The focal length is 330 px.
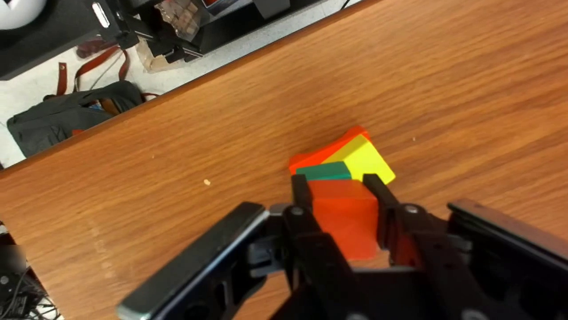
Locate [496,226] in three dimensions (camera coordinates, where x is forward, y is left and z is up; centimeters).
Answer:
(11.0, -7.1, -2.2)

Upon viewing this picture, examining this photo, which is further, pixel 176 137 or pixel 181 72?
pixel 181 72

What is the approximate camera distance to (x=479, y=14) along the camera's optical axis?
23.4cm

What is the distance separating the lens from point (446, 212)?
0.27m

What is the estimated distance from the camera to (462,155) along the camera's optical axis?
254mm

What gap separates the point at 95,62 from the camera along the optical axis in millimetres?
1054

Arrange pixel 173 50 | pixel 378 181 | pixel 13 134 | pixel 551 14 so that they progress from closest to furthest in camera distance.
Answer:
pixel 378 181 → pixel 551 14 → pixel 173 50 → pixel 13 134

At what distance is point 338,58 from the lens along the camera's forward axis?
0.25 m

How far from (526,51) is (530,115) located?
4.7cm

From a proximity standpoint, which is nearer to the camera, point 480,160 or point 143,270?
point 480,160

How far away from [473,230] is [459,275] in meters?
0.04

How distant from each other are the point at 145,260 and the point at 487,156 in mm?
300

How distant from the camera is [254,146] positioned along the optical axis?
265 millimetres

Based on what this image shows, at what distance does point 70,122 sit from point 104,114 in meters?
0.09

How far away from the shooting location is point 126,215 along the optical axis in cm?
28.5

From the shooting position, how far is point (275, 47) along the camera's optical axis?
252mm

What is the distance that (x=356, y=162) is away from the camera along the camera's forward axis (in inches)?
8.57

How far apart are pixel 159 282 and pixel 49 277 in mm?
294

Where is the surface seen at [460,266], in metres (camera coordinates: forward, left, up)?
(0.086, -0.046, -0.028)

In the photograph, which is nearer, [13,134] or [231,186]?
[231,186]

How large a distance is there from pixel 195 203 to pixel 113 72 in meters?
0.97

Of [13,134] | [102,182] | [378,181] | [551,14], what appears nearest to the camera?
[378,181]

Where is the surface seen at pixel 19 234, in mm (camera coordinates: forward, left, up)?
(296, 241, -66)
